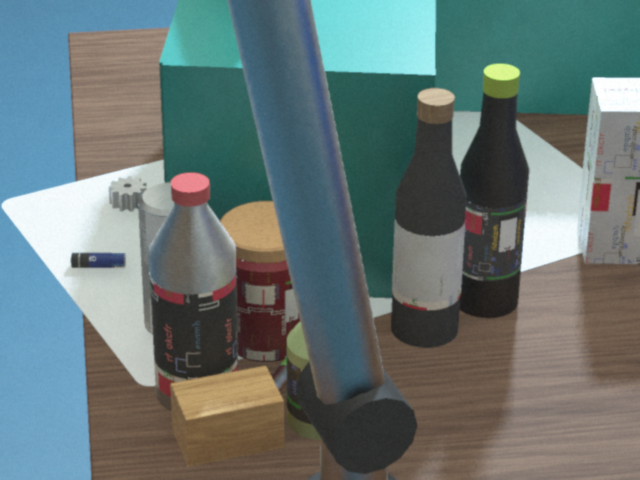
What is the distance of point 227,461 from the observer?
1400mm

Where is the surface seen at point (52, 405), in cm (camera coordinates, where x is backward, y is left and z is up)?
(-278.5, 42.5, -26.3)

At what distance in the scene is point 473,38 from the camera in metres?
1.855

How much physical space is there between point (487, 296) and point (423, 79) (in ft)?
0.695

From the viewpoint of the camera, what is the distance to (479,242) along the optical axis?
1533mm

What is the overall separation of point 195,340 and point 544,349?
1.057 ft

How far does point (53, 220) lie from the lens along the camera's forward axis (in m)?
1.707

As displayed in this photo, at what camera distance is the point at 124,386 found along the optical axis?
58.36 inches

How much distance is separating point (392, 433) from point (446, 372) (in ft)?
0.878

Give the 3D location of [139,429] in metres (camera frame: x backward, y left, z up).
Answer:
(-1.433, 0.147, -0.155)

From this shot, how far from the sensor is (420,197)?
1.460 metres

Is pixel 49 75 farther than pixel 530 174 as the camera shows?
Yes

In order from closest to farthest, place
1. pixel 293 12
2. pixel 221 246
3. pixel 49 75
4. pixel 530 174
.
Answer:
pixel 293 12, pixel 221 246, pixel 530 174, pixel 49 75

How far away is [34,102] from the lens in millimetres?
3658

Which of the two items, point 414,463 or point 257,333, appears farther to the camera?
point 257,333

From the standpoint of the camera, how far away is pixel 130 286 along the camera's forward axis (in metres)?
1.611

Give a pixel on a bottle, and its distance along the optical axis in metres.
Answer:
(494, 201), 1.508 metres

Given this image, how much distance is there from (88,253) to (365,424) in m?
0.486
